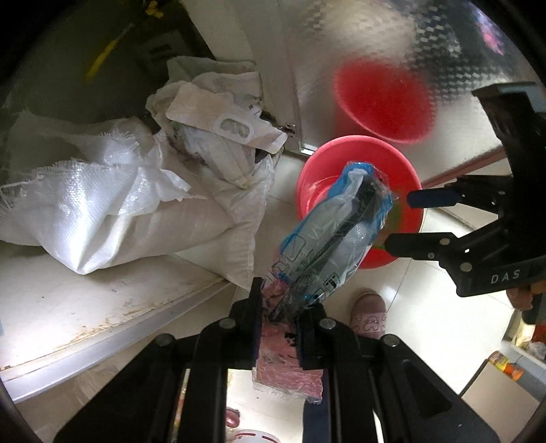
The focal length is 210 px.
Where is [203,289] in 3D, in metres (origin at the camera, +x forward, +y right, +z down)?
(0.370, -0.136, 0.114)

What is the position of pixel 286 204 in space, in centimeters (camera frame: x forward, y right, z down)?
(50.9, 2.8, -5.9)

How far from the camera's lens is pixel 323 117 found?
304 mm

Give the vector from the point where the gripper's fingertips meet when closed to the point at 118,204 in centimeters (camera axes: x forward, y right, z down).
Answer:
(3.7, -15.8, -5.9)

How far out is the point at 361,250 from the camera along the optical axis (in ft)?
0.33

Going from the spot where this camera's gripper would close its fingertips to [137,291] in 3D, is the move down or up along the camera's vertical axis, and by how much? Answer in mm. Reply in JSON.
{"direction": "down", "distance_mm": 54}

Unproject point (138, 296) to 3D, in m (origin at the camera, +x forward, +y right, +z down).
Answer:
(0.231, -0.188, 0.093)

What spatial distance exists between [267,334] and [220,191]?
39.2cm

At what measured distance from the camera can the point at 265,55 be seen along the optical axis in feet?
0.60

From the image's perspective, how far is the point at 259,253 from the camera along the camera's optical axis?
1.683 feet

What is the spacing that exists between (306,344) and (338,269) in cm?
3.8

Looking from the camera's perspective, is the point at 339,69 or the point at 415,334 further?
the point at 415,334

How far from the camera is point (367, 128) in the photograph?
285mm

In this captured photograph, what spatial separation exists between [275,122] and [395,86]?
24.9 centimetres

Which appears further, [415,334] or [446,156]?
[415,334]

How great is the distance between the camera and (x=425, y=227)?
0.47 meters

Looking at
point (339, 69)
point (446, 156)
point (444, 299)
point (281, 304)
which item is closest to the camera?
point (281, 304)

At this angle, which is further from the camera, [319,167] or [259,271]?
[259,271]

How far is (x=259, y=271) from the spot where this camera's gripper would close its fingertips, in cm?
38.7

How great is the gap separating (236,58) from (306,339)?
0.30 meters

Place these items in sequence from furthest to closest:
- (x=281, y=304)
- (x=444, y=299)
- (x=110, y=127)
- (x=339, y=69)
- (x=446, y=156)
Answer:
(x=444, y=299) → (x=446, y=156) → (x=339, y=69) → (x=110, y=127) → (x=281, y=304)

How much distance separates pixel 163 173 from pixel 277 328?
206 mm

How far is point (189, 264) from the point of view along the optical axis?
0.44 metres

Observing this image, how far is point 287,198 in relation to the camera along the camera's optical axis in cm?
50.9

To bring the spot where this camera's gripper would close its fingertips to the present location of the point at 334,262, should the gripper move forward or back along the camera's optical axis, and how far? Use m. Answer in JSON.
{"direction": "back", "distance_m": 0.036}

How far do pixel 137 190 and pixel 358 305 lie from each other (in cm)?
50.5

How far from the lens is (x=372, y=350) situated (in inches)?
2.62
